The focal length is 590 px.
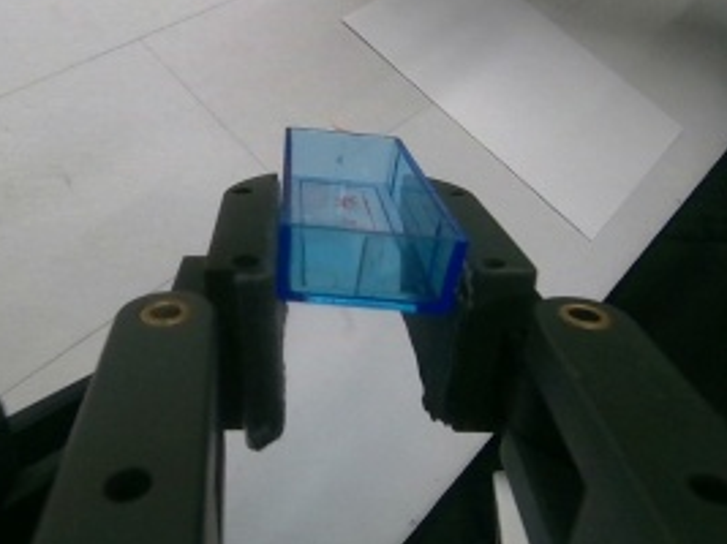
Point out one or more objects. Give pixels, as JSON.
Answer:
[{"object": "clear blue plastic cap", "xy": [366, 229]}]

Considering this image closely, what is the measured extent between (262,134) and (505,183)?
0.104 m

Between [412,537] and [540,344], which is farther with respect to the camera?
[412,537]

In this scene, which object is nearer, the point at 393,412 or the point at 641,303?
the point at 393,412

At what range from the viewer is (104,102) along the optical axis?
208mm

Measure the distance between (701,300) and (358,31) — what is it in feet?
0.630

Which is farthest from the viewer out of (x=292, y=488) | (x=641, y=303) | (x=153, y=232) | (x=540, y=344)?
(x=641, y=303)

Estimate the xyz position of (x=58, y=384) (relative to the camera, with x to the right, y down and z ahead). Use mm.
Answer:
(-87, 32, 159)

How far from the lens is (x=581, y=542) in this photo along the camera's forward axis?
0.067m

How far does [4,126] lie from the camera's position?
0.624 feet

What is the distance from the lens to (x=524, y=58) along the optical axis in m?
0.301

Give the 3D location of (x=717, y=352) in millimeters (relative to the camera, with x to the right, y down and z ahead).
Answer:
(145, 33, 258)

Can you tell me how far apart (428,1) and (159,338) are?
27.3 cm

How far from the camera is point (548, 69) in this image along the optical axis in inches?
11.94

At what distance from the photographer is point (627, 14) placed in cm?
35.0

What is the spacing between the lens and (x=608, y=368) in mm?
73

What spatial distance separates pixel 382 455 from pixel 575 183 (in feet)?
0.514

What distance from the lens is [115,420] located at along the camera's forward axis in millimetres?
59
